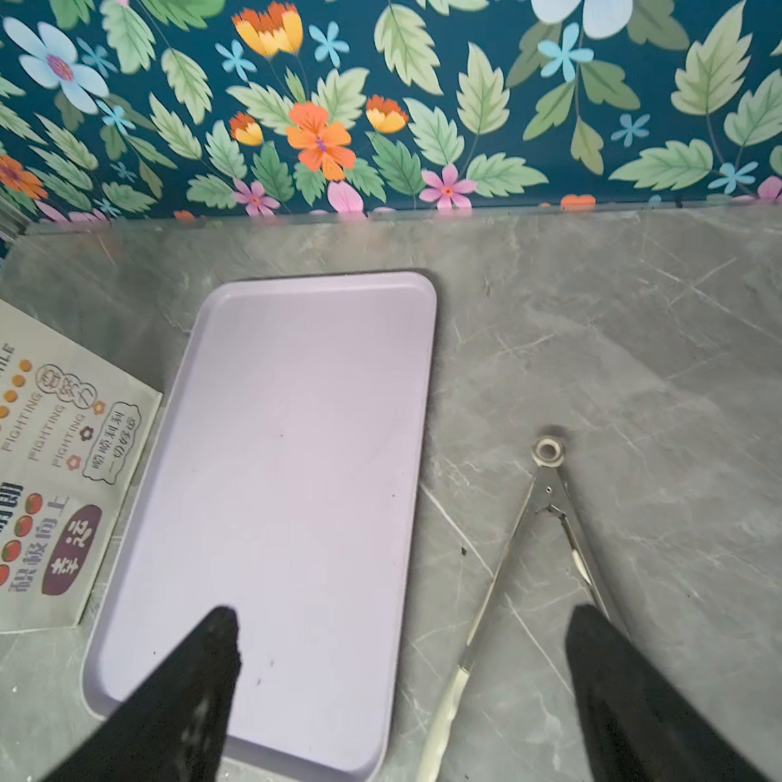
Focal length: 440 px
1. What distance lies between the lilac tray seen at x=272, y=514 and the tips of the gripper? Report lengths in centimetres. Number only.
30.7
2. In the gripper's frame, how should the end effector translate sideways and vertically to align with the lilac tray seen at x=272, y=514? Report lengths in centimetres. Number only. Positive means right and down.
-10.5, 18.1
